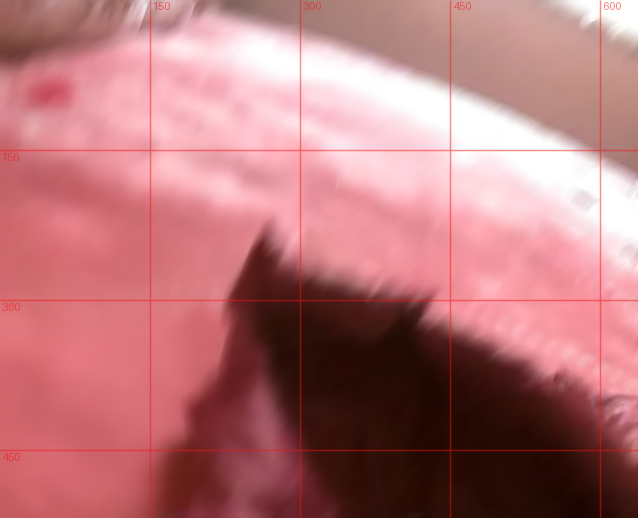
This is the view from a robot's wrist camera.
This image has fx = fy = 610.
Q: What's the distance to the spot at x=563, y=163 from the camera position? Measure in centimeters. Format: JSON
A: {"answer_cm": 124.4}
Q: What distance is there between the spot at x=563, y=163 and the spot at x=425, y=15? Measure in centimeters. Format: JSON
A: {"answer_cm": 133.3}
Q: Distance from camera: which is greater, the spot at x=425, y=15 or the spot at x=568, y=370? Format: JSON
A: {"answer": "spot at x=425, y=15"}
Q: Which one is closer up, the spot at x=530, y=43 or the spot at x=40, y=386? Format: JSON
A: {"answer": "spot at x=40, y=386"}
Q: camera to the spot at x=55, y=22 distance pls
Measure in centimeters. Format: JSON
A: {"answer_cm": 76.3}
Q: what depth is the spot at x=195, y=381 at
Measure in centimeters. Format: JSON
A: {"answer_cm": 35.5}
